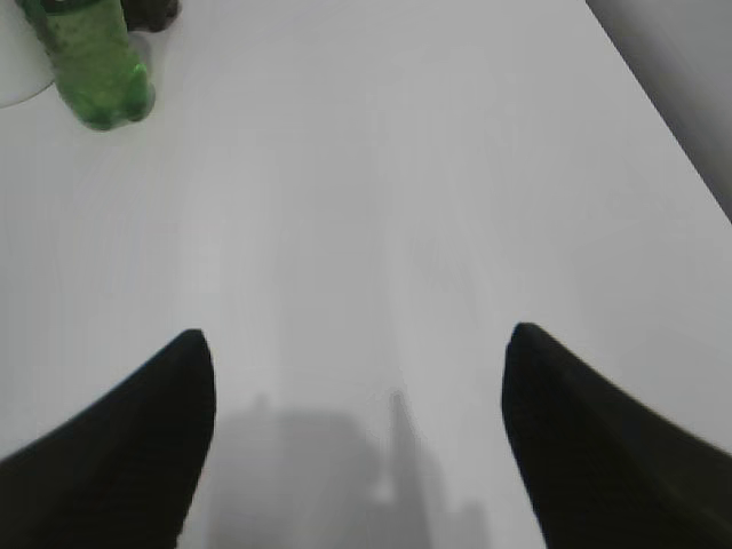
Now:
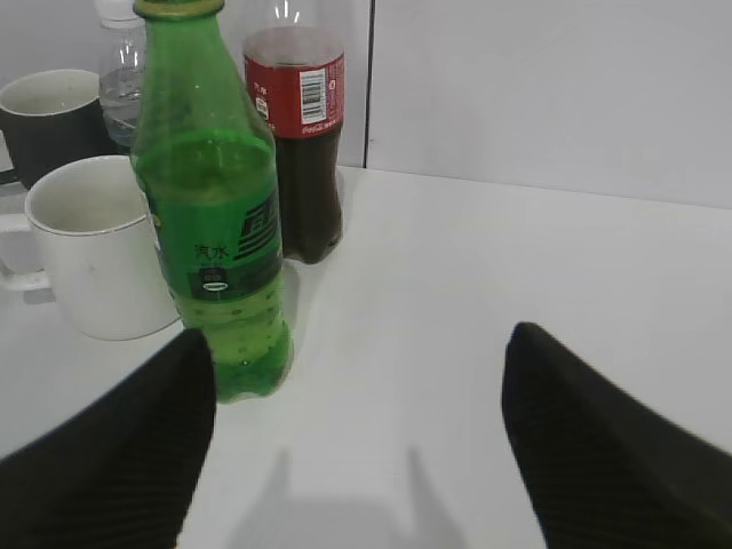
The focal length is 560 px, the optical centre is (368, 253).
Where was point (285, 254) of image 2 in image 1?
[130, 25]
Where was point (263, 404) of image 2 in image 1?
[137, 130]
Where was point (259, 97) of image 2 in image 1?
out of view
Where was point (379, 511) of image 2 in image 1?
[238, 167]
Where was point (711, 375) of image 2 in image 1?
[473, 53]
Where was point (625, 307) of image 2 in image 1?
[414, 22]
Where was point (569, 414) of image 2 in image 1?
on the gripper
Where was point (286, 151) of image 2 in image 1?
out of view
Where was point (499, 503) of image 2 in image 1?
[323, 147]
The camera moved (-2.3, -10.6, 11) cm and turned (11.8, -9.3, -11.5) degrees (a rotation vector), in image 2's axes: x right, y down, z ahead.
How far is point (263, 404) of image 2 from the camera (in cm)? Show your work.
Match in image 1: (137, 130)
Lens distortion: small
Corrected for the turn = (137, 130) rotated by (-11.8, 9.3, 11.5) degrees = (258, 218)
Shift in y = 218 - 404 = -186 px
Pixels from centre = 218 - 253 = -35 px
Depth = (focal length * move down - pixels from centre * move ahead) / shift = (560 * (-10.6) - (-35) * 11) / (-186) = (-5936 - (-385)) / (-186) = -5551 / (-186) = 29.8 cm
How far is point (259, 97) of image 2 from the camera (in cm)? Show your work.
Match in image 1: out of view, so can't triangulate
Depth ~ 30.7 cm
